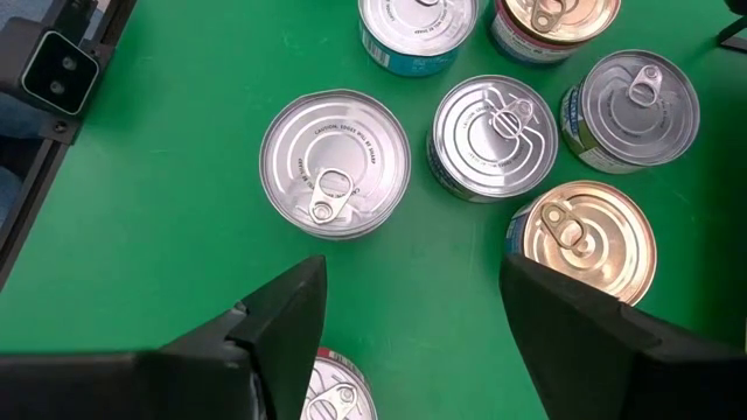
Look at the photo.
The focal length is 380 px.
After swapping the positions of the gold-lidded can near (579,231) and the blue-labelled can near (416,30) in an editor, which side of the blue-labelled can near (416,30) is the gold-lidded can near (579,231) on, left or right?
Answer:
Left
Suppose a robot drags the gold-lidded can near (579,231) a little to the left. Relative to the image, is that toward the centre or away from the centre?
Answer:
Toward the centre
